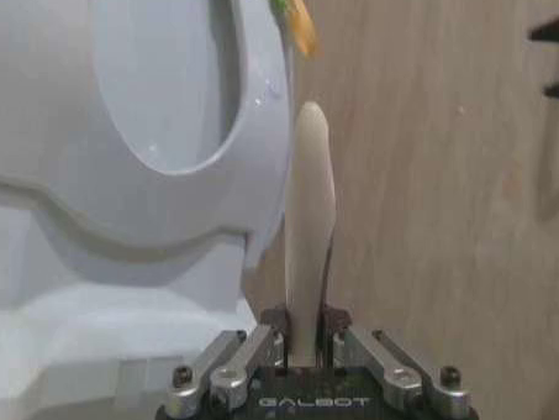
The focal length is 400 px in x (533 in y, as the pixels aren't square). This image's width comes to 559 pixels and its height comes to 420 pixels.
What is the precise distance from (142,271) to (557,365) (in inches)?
23.57

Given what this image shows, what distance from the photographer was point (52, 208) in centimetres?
37.7

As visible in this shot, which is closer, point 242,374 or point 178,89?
point 242,374

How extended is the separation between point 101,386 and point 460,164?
61.7 centimetres

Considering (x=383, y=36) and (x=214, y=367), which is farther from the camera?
(x=383, y=36)

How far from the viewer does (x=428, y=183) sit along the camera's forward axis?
74.0cm

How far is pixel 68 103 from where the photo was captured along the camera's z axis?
0.35 meters

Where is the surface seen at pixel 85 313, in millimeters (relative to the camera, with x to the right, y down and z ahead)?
(-194, 78, 407)

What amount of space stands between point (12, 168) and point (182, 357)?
0.742 ft

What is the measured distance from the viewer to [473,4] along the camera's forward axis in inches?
28.24

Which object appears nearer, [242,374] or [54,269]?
[242,374]

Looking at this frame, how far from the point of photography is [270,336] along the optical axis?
0.16m

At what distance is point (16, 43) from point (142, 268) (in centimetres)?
21.8

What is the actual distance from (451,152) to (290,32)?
34.6 cm

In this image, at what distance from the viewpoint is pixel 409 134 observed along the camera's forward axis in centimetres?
77.6

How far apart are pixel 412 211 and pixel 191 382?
2.256 feet

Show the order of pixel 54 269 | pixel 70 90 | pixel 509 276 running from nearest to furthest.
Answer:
pixel 70 90 < pixel 54 269 < pixel 509 276

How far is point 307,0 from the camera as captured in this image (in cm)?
99.7

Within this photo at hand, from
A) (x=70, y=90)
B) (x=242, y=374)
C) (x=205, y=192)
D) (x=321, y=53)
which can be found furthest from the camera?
(x=321, y=53)

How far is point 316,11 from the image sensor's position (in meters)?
0.97

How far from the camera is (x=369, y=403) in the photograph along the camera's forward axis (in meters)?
0.12

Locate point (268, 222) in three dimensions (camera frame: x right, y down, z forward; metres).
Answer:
(-0.015, 0.013, 0.566)

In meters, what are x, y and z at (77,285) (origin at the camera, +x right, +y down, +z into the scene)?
(-0.208, 0.058, 0.416)
